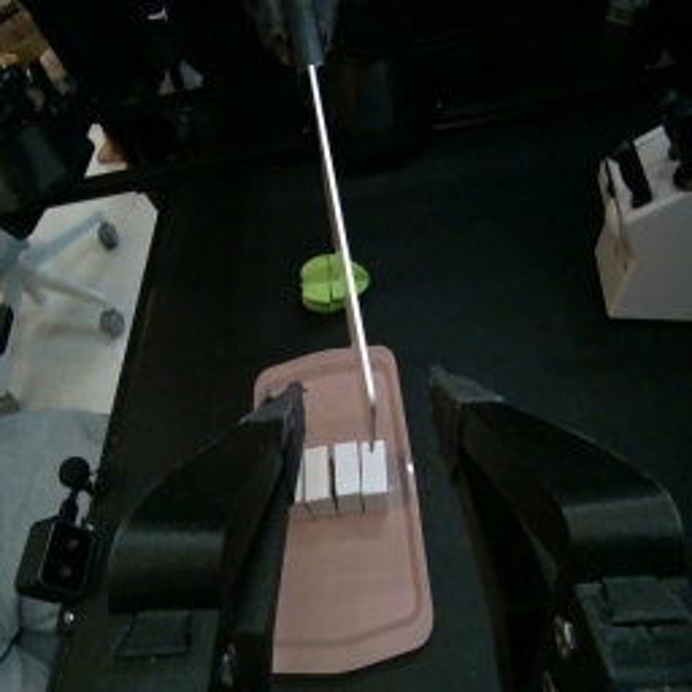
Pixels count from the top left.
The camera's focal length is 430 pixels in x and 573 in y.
- What's the distance to the spot at x=560, y=652 from the camera position?
[a] 30mm
[b] 119mm
[c] 76mm
[d] 48mm
- c
- Give me the range from the camera to the spot at x=641, y=228.
[a] 237mm
[b] 355mm
- b
- I'd like the distance from the camera to the spot at x=533, y=141.
[a] 380mm
[b] 584mm
- b
- How long would a straight line from the spot at x=631, y=614 to the spot at x=560, y=652 be?
[a] 14mm
[b] 25mm
[c] 48mm
- a
- Check: the spot at x=268, y=379 nearer than 600mm to camera?
[a] Yes
[b] No
- a
- I'd like the distance from the camera to the spot at x=631, y=614.
[a] 26mm
[b] 111mm
[c] 42mm
[d] 69mm
- d
- What's the depth to the spot at x=336, y=101?
[a] 332mm
[b] 569mm
- b
